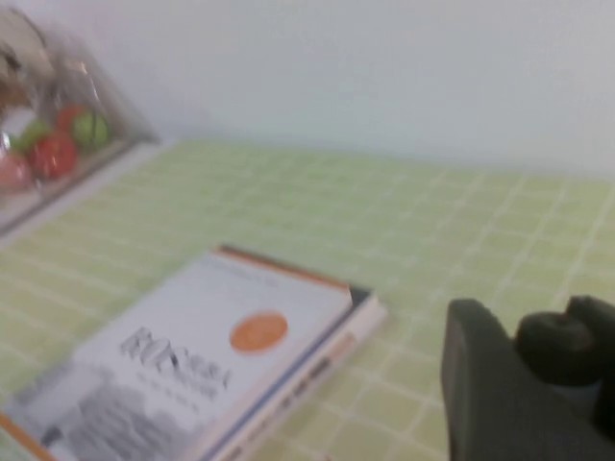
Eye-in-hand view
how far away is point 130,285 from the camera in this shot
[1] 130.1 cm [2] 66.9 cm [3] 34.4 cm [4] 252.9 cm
2
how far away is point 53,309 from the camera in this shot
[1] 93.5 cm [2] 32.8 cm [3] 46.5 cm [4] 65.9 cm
4
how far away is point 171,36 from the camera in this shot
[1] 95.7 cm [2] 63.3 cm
1
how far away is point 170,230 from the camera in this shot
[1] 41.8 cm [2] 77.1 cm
2
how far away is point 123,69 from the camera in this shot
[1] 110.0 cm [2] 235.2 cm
1
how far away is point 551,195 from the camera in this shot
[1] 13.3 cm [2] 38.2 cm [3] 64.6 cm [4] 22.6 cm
3
